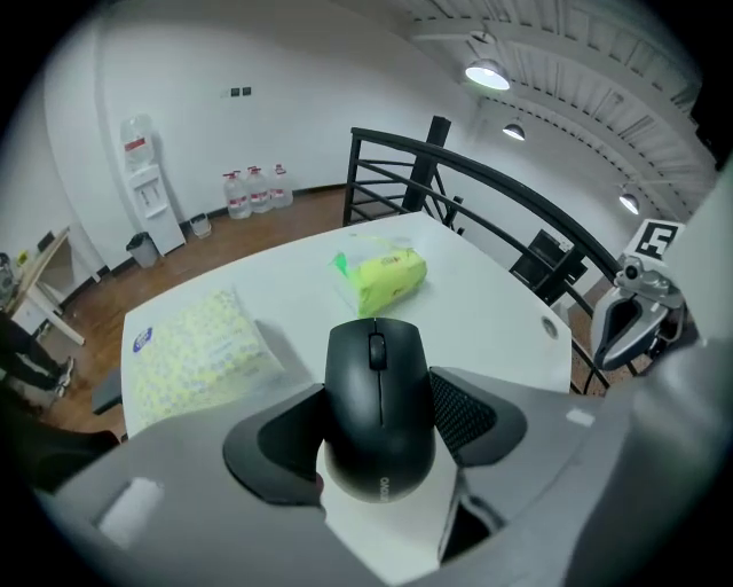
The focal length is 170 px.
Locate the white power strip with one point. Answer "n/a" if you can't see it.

n/a

